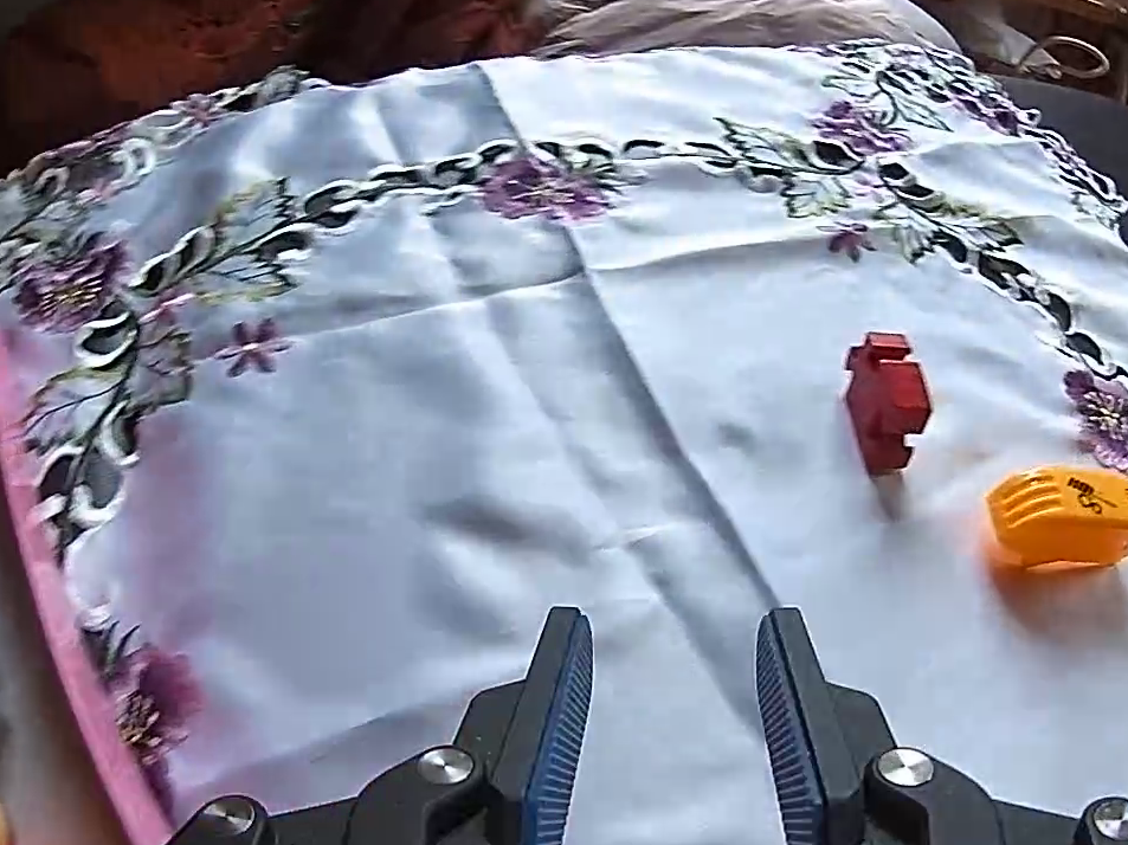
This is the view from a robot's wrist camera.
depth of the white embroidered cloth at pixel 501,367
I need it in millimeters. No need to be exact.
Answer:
250mm
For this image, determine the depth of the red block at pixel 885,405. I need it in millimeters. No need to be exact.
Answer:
238mm
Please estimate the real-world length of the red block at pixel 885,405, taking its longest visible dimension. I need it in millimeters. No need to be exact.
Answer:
49mm
